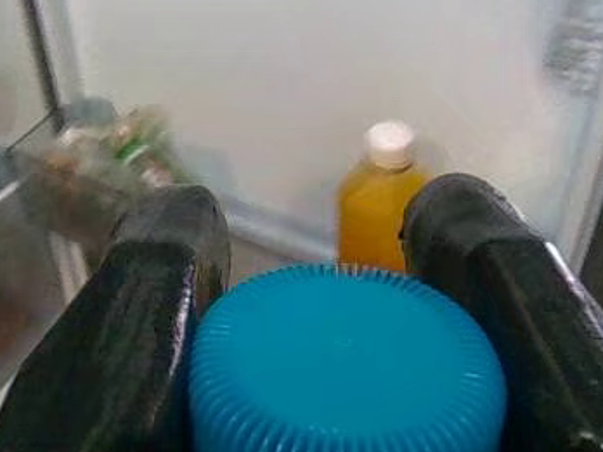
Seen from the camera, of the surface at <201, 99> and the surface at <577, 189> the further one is the surface at <201, 99>.
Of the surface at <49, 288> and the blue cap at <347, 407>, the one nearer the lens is the blue cap at <347, 407>.
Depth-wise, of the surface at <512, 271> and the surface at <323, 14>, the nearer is the surface at <512, 271>.
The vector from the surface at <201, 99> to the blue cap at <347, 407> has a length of 54.4 cm.
